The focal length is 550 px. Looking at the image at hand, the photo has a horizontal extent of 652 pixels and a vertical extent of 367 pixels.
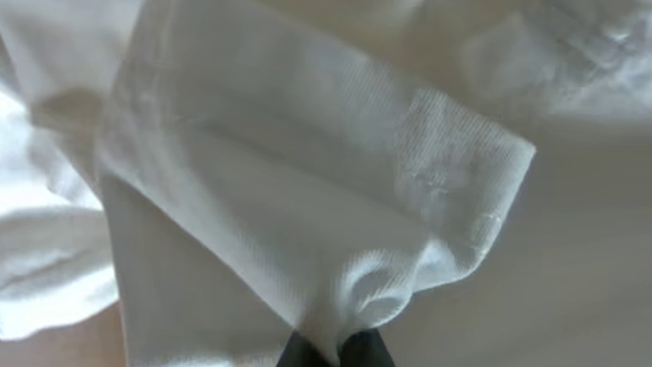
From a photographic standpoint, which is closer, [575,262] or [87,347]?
[575,262]

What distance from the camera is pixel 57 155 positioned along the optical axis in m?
0.186

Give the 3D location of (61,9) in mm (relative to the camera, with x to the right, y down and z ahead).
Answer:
(-76, -50, 154)

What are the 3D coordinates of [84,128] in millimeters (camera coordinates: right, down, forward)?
(-79, -18, 180)

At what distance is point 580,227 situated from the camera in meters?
0.226

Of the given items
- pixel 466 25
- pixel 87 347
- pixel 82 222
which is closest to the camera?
pixel 466 25

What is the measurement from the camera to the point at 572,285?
0.220 meters

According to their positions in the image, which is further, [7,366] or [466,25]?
[7,366]

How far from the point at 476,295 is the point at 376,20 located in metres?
0.109

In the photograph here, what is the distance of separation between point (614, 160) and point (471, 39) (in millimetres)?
93

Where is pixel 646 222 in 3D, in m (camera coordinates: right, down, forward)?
(0.140, 0.017, 0.233)

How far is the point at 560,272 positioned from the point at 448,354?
0.061 m

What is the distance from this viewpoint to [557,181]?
222 mm

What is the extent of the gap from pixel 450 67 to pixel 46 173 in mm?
145

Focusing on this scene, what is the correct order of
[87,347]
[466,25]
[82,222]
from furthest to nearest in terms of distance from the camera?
[87,347]
[82,222]
[466,25]

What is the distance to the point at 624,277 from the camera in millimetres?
228

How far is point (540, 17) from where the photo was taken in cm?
17.8

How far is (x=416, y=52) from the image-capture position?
0.587 ft

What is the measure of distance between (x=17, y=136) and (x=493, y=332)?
181 mm

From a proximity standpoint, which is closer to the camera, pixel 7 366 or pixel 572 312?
pixel 572 312

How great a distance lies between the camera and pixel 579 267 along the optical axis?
0.222 metres

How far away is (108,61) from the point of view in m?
0.167

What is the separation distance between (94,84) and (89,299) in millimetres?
102
